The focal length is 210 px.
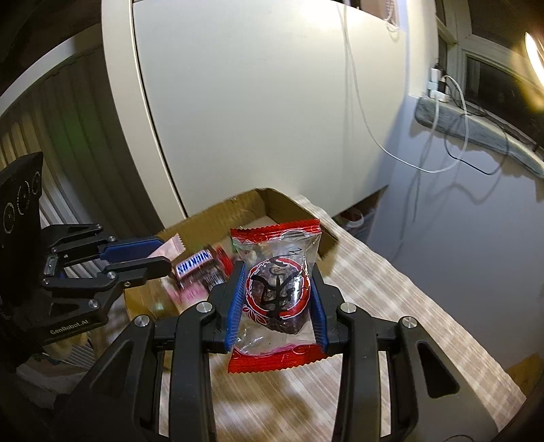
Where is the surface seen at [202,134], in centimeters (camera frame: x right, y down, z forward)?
(-9.8, -11.0, 26.2)

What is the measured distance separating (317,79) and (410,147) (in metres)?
0.404

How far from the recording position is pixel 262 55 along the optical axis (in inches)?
9.28

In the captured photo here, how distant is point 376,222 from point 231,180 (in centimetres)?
66.5

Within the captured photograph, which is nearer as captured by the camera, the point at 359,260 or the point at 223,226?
the point at 359,260

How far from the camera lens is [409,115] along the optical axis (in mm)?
467

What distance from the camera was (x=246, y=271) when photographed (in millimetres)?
110

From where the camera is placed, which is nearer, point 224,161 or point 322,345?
point 322,345

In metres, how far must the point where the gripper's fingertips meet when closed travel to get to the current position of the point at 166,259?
0.082

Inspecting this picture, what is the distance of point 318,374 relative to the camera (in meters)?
0.174

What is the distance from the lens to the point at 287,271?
10.0 cm

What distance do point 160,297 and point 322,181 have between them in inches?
15.28

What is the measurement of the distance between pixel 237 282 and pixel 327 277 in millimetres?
204

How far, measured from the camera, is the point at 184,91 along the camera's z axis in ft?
0.704

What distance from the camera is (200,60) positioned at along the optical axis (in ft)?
0.659

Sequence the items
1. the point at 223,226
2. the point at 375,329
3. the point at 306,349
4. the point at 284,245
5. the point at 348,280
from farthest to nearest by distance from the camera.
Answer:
the point at 223,226
the point at 348,280
the point at 284,245
the point at 306,349
the point at 375,329

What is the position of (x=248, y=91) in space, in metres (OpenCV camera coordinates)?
(-0.035, -0.175, 0.261)

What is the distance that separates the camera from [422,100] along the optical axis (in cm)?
40.3

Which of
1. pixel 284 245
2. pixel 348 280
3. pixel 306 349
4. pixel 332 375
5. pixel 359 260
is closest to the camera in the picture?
pixel 306 349

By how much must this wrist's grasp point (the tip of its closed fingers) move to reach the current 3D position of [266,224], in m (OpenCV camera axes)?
(-0.013, -0.020, 0.223)

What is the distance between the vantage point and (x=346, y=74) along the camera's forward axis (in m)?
0.322

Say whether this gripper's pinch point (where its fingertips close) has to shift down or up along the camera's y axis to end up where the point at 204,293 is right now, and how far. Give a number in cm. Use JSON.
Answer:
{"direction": "down", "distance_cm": 5.4}

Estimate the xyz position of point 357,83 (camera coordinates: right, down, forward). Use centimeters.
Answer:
(17.6, -27.3, 34.7)

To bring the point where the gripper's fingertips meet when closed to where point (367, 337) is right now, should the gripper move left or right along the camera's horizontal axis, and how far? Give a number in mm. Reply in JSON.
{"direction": "right", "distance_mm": 32}

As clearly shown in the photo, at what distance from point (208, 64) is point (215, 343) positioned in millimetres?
288

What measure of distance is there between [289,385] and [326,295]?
0.544 ft

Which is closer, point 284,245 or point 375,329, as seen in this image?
point 375,329
